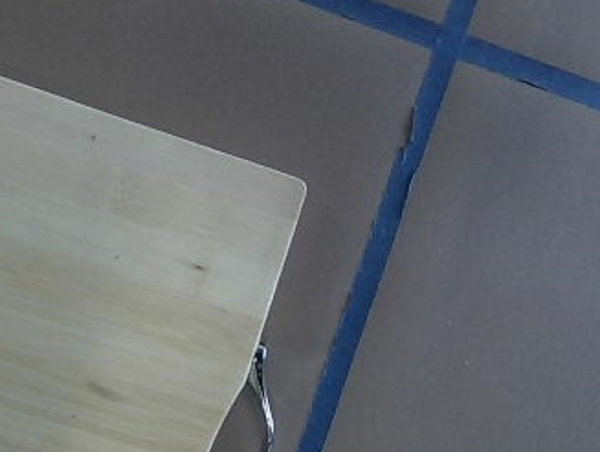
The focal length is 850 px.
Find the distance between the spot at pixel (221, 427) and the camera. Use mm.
331 mm

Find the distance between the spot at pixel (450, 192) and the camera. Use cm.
34.5 cm

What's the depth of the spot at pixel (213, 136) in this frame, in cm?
33.4 cm

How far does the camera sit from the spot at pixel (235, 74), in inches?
13.2 in

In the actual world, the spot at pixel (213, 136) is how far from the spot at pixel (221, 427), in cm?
11.4 cm

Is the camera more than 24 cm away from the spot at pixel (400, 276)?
yes

